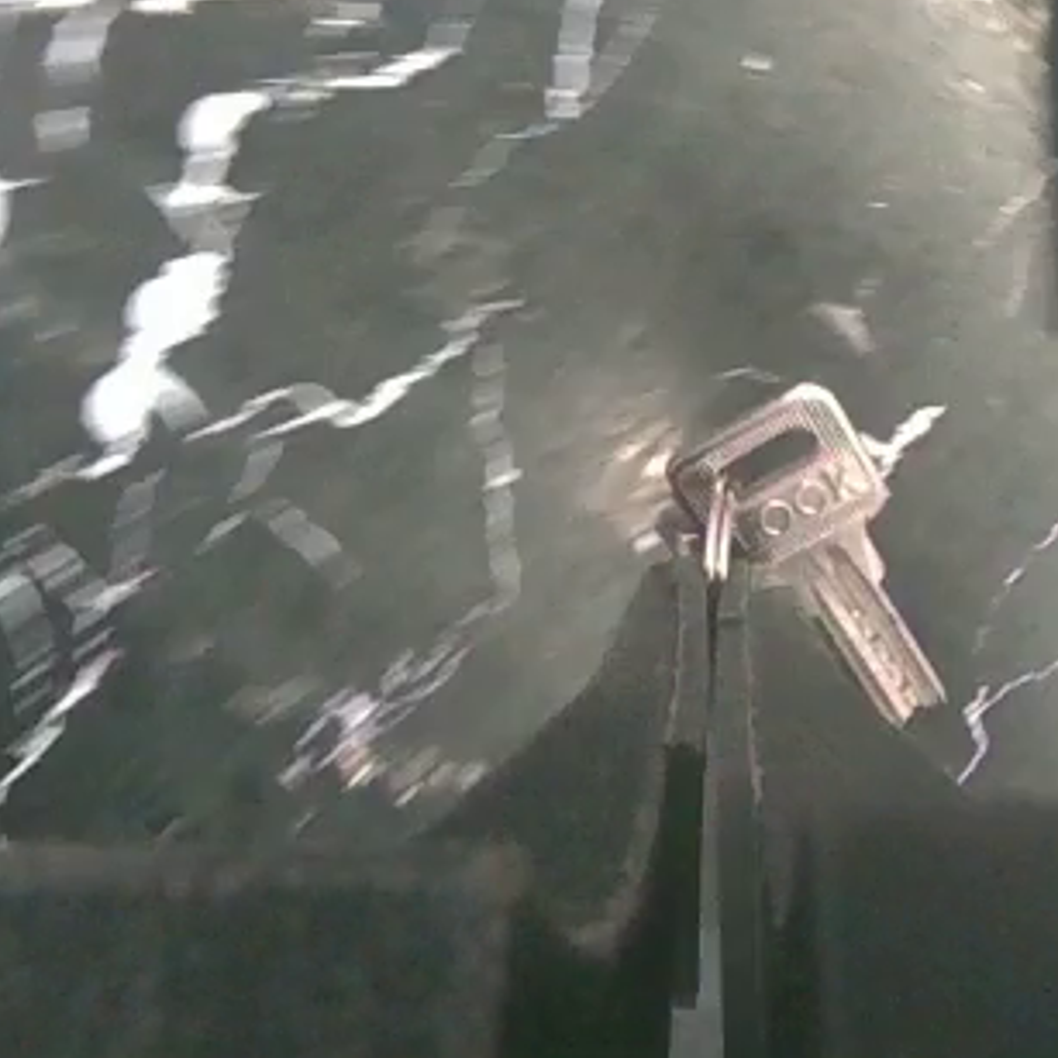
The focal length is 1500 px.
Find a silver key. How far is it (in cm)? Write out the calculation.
Location: (784, 480)
Endpoints: (741, 422), (922, 707)
Size in the image = sqrt((922 - 741)^2 + (707 - 422)^2) = 338 px
Physical size ≈ 4.6 cm
Depth = focal length * physical size / size in the image = 1500 * 4.6 / 338 = 20.4 cm
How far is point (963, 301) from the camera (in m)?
0.198
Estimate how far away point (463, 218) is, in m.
0.202
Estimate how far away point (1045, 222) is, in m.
0.196
